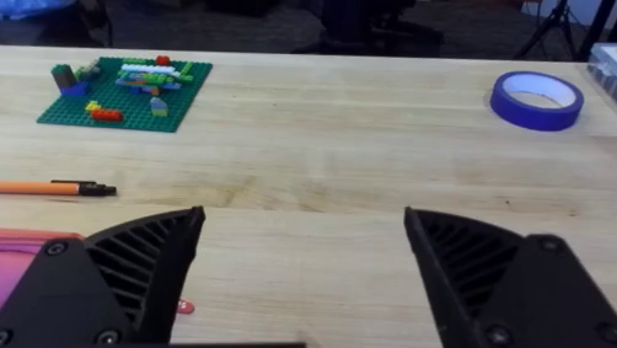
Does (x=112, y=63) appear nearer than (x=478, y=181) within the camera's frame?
No

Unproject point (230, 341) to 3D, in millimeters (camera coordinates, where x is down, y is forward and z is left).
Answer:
(115, 307, 54)

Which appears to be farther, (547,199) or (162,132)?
(162,132)

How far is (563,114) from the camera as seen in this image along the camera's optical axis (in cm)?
49.1

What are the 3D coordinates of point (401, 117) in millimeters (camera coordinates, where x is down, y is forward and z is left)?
(-65, 520, -107)

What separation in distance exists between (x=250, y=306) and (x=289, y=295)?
30mm

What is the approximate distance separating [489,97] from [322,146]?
23.1cm

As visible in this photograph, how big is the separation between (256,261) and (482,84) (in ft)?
1.290

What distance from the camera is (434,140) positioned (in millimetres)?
487

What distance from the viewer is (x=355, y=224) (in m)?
0.392

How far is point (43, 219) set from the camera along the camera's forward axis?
39.0cm

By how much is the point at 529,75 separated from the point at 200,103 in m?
0.401

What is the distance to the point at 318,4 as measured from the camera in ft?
6.245

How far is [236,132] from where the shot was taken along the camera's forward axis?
494 millimetres

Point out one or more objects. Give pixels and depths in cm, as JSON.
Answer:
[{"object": "pen", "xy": [37, 187], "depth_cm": 41.0}]

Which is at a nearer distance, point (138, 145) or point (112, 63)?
point (138, 145)

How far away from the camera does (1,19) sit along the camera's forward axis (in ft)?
4.754

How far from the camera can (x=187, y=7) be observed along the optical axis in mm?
2911
